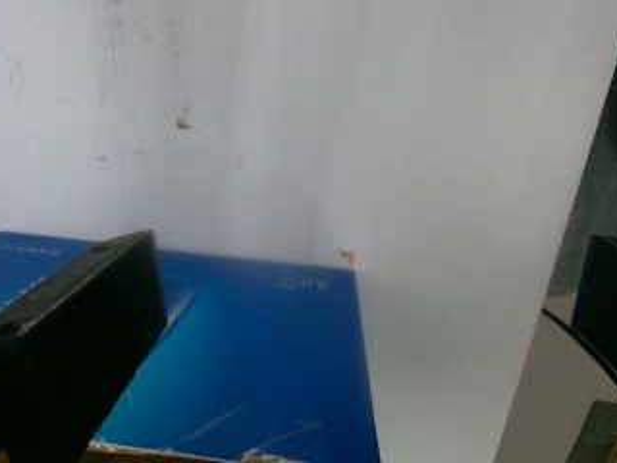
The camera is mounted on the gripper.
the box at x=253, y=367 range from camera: 18cm
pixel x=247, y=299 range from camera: 23cm
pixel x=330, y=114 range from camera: 26cm
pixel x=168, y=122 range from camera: 26cm
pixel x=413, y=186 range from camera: 27cm
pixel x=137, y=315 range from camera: 9cm
